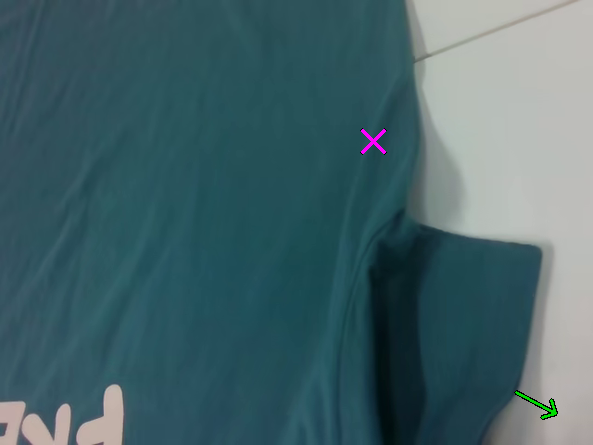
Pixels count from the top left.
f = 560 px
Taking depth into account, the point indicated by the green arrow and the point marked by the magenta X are 6.0 in apart.
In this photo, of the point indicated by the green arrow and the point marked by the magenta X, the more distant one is the point marked by the magenta X.
